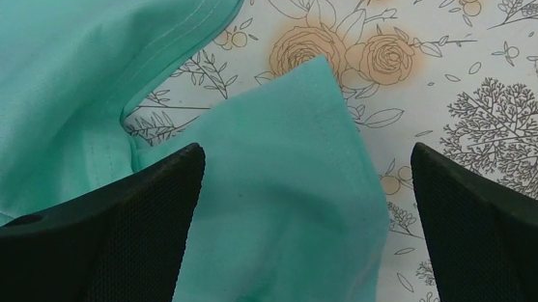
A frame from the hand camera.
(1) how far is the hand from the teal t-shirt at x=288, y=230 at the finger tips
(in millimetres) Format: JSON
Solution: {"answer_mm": 59}
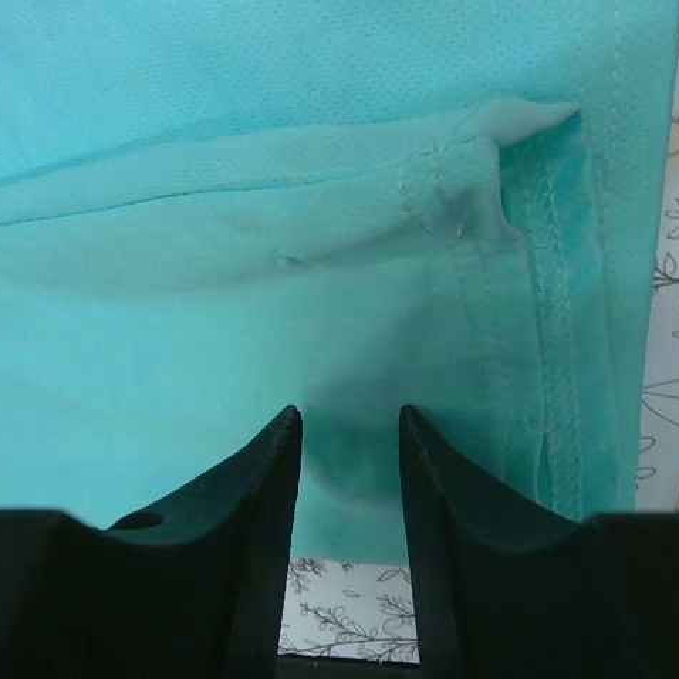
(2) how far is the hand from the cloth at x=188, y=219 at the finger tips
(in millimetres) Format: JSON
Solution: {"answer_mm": 65}
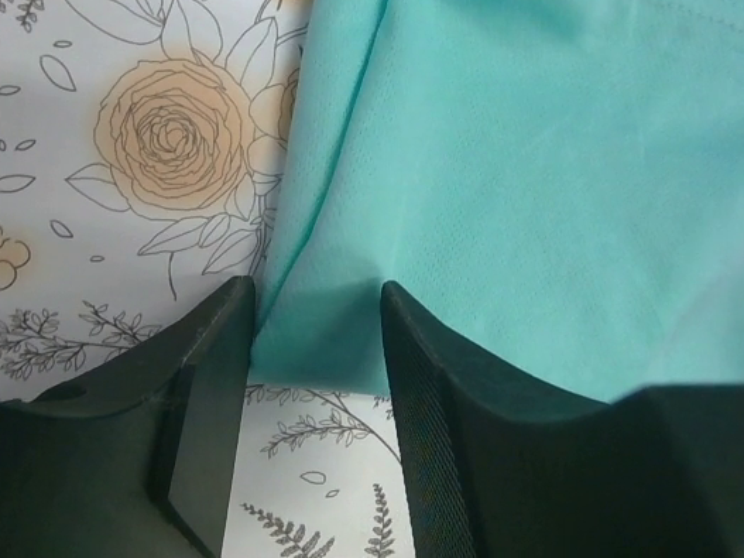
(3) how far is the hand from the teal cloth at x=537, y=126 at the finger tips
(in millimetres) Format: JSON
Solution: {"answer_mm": 94}
